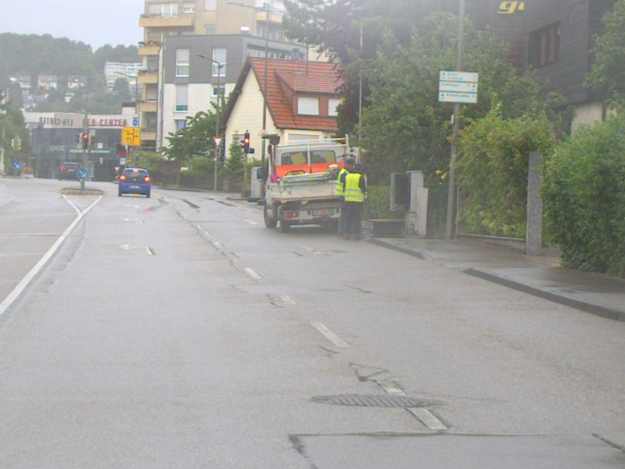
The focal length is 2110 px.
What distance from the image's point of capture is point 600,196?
96.5 ft

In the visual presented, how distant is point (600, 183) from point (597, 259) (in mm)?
2548

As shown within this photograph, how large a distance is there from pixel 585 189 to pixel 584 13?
27366mm

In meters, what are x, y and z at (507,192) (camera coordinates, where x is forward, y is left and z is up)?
(41.21, -3.80, 0.81)

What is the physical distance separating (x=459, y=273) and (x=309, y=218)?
20.0 metres

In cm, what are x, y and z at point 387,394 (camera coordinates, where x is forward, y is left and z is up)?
(1513, -54, -114)

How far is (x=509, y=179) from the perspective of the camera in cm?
4133

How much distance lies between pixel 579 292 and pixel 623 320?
294 cm

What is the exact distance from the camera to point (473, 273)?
31178 mm

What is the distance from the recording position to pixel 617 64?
102 feet

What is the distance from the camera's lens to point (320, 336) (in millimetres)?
19566

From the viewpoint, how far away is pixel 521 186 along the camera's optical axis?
39.5 meters

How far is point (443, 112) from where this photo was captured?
1972 inches

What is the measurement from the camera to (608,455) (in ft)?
38.9

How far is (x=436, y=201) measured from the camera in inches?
1948

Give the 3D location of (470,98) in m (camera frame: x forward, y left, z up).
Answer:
(44.70, -3.34, 2.86)
